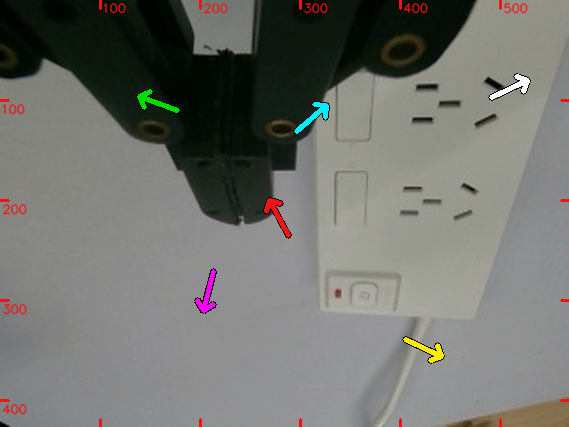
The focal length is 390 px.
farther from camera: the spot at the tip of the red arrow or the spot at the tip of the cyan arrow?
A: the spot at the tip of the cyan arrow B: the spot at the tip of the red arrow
A: the spot at the tip of the cyan arrow

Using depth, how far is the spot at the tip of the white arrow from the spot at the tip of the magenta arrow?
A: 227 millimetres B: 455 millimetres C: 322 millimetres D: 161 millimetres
A: 227 millimetres

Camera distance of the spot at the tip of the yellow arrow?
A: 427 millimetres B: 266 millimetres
B: 266 millimetres

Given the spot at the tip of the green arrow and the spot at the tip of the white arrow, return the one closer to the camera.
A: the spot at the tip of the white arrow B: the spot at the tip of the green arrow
B: the spot at the tip of the green arrow

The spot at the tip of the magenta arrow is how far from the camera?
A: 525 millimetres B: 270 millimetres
B: 270 millimetres

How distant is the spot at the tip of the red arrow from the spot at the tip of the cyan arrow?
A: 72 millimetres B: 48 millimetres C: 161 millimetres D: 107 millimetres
A: 72 millimetres

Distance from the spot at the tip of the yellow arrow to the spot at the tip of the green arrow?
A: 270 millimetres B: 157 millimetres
A: 270 millimetres

